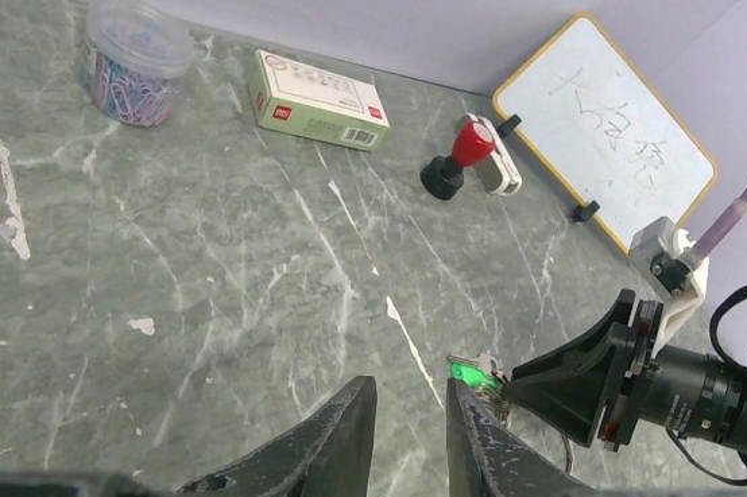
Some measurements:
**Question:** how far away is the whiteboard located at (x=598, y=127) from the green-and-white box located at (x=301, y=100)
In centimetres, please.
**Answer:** approximately 43.1cm

